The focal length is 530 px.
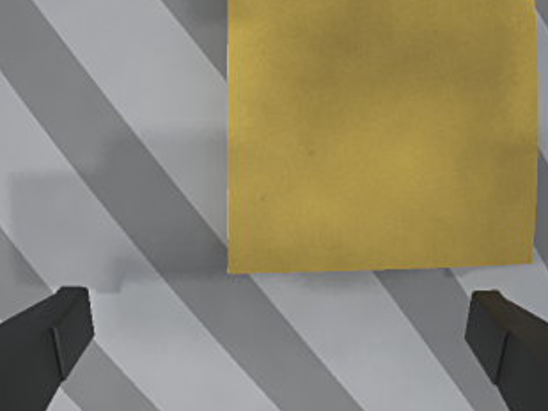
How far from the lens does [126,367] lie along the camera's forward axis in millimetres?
154

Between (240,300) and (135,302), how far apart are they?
31 mm

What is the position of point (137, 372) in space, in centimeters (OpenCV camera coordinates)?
(-4.3, 5.2, 15.4)

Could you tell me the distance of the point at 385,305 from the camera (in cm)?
16.0

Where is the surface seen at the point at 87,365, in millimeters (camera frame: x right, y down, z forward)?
(-58, 49, 152)

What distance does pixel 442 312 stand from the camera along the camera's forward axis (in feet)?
0.534

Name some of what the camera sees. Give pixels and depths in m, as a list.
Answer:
- tile (378,108): 0.146 m

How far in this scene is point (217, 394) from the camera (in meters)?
0.157

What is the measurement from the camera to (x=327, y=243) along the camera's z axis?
14.8cm

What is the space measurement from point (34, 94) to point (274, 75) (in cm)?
7.1

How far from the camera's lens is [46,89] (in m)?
0.143

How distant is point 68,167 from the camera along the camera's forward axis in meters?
0.146

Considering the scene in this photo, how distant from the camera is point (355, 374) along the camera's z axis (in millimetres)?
162
